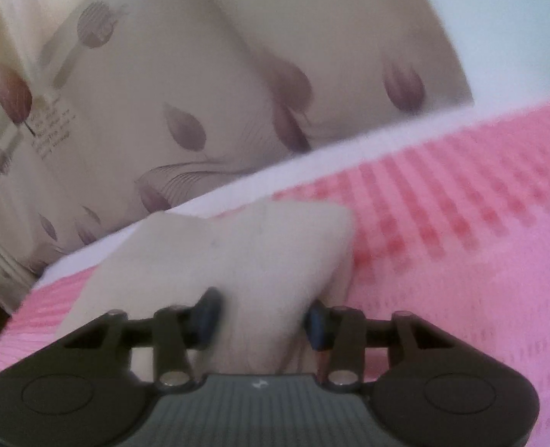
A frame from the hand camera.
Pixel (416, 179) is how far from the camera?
I'd say 22.4 centimetres.
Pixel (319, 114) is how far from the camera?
I'd say 33.1 centimetres.
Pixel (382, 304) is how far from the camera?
I'd say 14.9 centimetres.
